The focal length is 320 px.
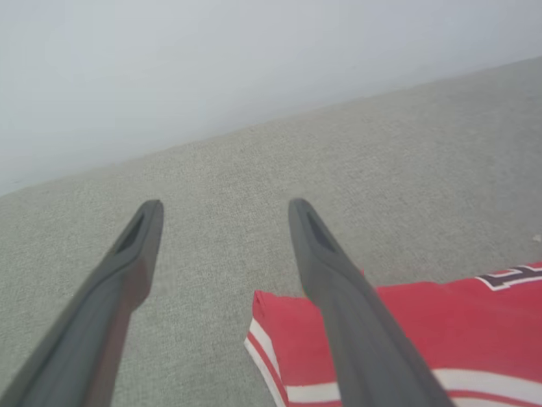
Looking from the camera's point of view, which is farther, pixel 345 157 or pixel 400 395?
pixel 345 157

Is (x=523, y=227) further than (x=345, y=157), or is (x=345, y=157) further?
(x=345, y=157)

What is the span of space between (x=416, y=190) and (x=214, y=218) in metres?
0.18

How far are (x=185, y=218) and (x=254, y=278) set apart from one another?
0.314 feet

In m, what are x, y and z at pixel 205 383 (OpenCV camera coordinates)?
(-0.040, 0.111, 0.196)

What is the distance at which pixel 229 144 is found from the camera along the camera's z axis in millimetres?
393

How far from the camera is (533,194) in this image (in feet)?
0.92

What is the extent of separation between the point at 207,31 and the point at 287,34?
133 millimetres

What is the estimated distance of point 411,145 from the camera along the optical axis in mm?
343

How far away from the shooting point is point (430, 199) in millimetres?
286

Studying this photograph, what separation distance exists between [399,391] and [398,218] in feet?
0.76

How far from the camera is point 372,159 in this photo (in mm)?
333

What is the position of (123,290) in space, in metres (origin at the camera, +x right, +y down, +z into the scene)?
(-0.034, 0.021, 0.072)

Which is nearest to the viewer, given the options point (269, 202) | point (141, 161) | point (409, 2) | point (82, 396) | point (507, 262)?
point (82, 396)

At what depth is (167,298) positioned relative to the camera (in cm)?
23.7

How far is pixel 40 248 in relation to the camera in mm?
290

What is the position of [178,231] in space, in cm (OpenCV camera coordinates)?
(-8.5, 2.5, 28.6)

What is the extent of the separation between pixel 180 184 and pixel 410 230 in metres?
0.23

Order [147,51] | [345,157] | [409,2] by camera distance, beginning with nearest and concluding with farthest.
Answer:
[345,157] < [147,51] < [409,2]

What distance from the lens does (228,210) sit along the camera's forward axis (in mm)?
299

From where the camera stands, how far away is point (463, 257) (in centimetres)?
24.4

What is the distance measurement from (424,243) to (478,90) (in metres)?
0.28

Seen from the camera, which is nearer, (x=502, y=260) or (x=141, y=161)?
(x=502, y=260)
